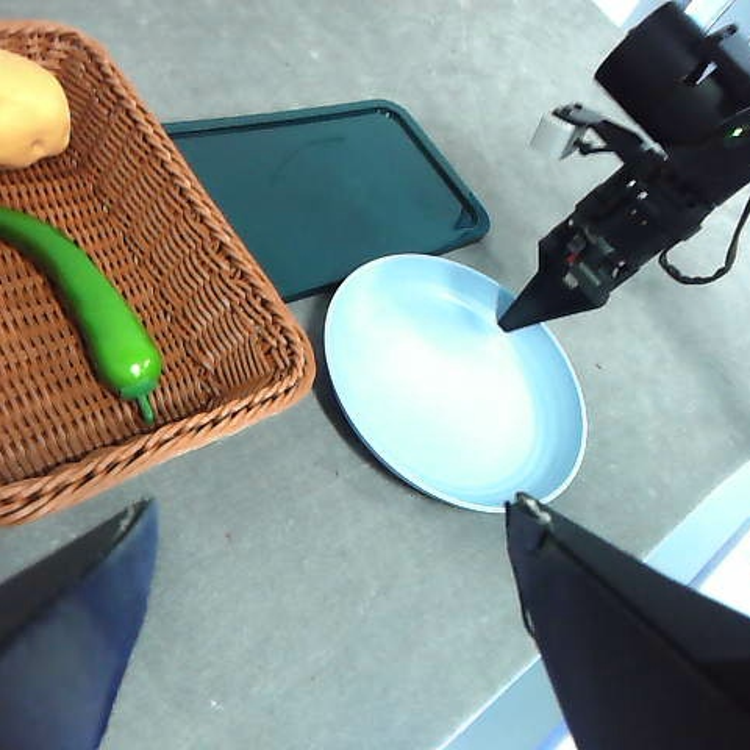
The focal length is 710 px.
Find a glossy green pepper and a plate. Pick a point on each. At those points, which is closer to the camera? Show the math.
Glossy green pepper: at (96, 299), depth ≈ 37.3 cm
Plate: at (449, 385), depth ≈ 49.6 cm
Compare the depths: 37.3 < 49.6
Closer to the camera: glossy green pepper
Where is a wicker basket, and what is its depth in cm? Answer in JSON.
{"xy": [280, 375], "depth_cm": 37.5}
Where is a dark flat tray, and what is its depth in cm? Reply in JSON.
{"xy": [317, 189], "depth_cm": 54.5}
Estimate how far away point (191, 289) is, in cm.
41.2
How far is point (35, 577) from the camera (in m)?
0.097
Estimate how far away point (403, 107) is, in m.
0.655
